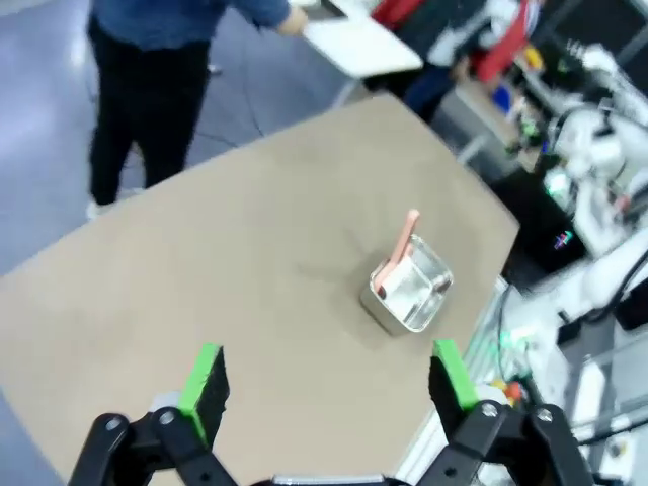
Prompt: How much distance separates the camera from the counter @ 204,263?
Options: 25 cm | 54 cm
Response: 54 cm

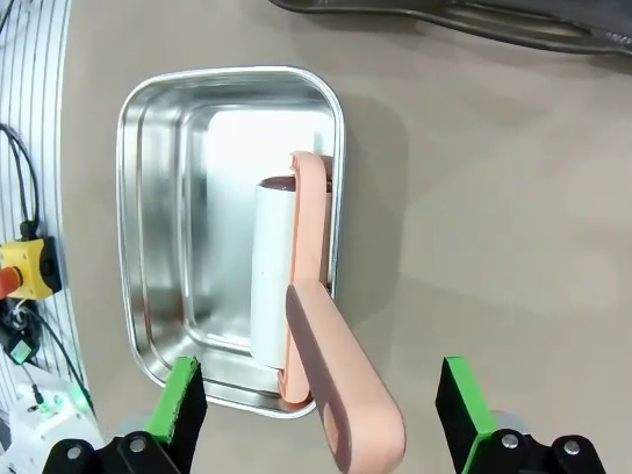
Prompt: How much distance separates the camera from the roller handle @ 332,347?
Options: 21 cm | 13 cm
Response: 13 cm

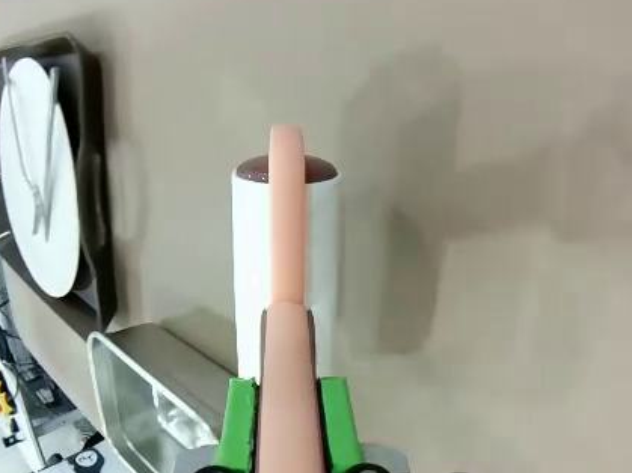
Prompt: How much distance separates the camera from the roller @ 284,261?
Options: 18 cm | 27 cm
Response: 18 cm

